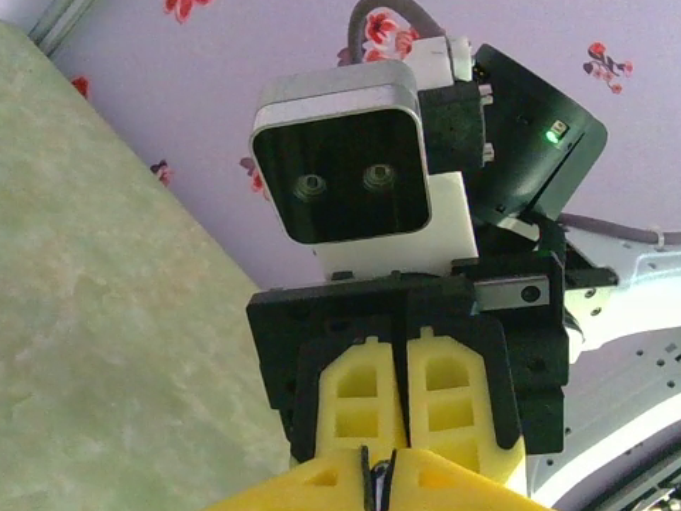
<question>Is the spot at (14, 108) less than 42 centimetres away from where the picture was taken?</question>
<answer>No.</answer>
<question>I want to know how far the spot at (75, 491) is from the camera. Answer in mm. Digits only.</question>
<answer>335</answer>
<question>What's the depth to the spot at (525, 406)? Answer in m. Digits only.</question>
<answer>0.176</answer>
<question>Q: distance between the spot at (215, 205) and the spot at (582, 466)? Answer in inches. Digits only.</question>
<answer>23.5</answer>
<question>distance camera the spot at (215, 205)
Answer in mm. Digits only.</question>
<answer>819</answer>
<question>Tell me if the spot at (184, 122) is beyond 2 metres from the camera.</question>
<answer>No.</answer>
